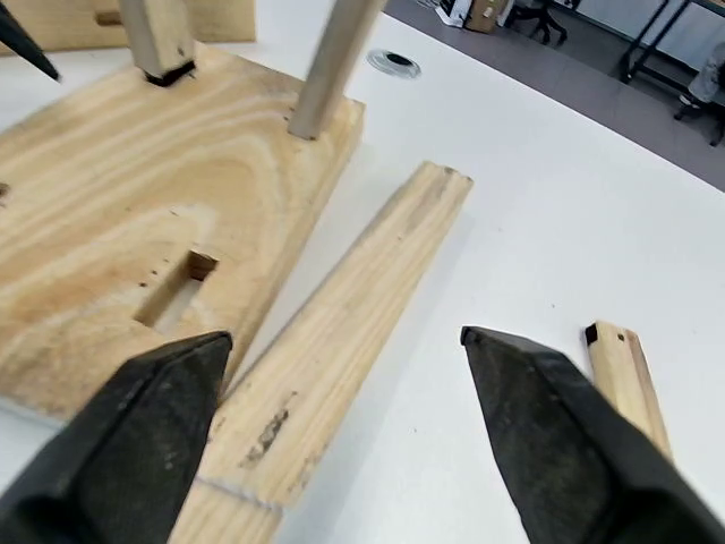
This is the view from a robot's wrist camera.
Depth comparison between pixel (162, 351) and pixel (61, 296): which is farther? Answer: pixel (61, 296)
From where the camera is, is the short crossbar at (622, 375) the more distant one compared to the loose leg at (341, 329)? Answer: Yes.
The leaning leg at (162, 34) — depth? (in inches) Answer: 7.1
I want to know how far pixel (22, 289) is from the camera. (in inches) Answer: 4.7
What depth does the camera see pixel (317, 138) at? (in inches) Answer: 7.8
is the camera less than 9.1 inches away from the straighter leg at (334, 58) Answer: Yes.
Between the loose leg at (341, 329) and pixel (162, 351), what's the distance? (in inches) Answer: 3.0
